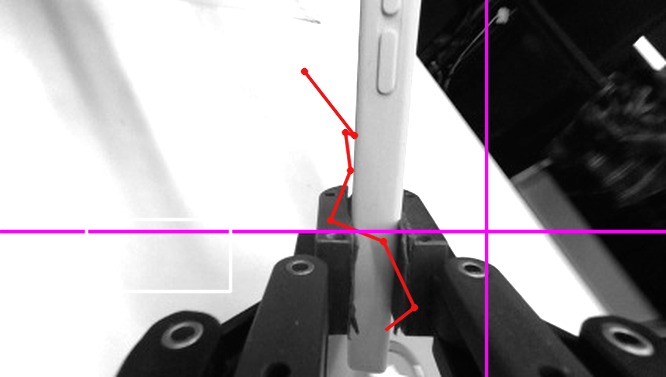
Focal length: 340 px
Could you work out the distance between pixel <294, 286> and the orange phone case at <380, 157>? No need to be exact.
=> Around 3 cm.
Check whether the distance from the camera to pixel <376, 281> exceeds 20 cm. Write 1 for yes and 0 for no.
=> 0
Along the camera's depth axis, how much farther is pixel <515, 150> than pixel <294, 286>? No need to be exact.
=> Around 135 cm.
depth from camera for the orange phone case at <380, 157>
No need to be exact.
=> Around 8 cm.
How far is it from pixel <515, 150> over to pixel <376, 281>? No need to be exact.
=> Around 153 cm.
